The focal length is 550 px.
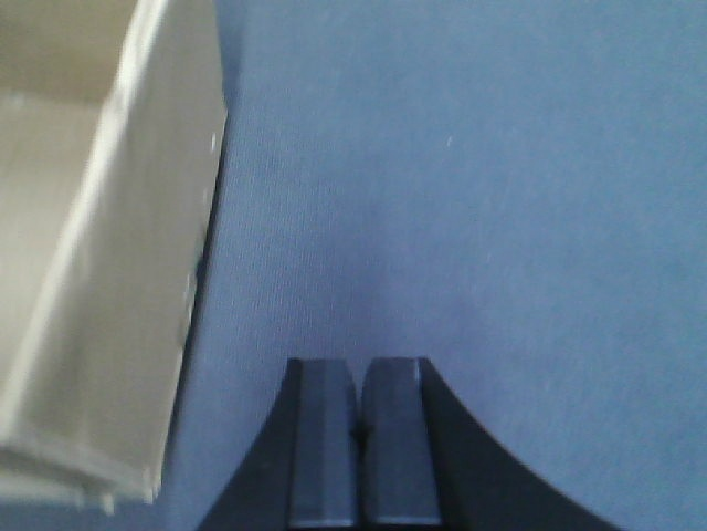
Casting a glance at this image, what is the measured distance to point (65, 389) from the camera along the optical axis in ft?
0.53

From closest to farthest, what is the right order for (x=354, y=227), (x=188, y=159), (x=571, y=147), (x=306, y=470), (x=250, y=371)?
(x=306, y=470), (x=188, y=159), (x=250, y=371), (x=354, y=227), (x=571, y=147)

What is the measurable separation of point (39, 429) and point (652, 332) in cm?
38.9

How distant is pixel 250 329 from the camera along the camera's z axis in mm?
384

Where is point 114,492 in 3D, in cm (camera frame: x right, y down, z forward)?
(-12.3, 12.6, 28.4)

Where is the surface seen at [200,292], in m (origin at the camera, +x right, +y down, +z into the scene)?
(-0.111, 0.033, 0.397)

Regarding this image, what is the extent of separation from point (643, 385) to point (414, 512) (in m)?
0.37

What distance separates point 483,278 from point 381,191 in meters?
0.11

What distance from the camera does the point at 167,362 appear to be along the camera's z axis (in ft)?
1.08

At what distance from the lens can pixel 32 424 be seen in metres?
0.16

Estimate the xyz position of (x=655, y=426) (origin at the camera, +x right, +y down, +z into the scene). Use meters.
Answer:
(0.202, 0.119, 0.368)

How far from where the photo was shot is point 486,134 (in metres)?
0.48

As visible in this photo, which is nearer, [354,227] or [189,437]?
[189,437]

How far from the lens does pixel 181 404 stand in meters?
0.36

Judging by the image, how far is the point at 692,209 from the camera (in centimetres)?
45.4

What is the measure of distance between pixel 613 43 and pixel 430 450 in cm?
57.5

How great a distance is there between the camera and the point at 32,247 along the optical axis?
1.290 feet

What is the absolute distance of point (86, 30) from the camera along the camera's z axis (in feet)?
1.31

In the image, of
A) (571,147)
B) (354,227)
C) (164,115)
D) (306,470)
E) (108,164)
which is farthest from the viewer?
(571,147)

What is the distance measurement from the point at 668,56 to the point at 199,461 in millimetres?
555

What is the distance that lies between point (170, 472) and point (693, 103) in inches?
21.16

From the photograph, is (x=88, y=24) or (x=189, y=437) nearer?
(x=189, y=437)

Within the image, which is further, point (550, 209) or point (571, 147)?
point (571, 147)
